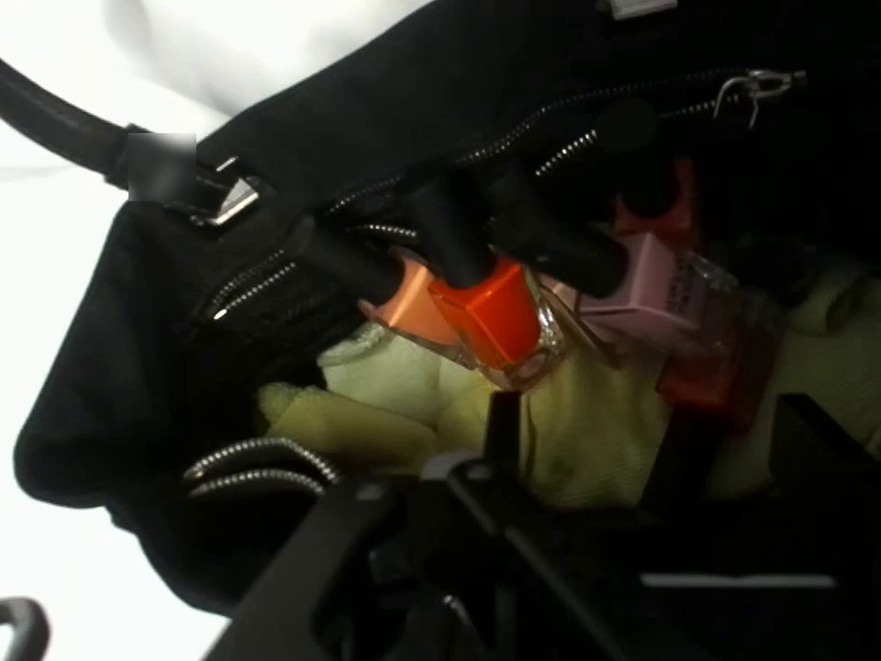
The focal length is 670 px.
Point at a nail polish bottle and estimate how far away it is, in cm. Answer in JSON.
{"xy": [656, 205], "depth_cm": 20.1}
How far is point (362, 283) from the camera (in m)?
0.216
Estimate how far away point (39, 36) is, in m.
0.238
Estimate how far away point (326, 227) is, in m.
0.205
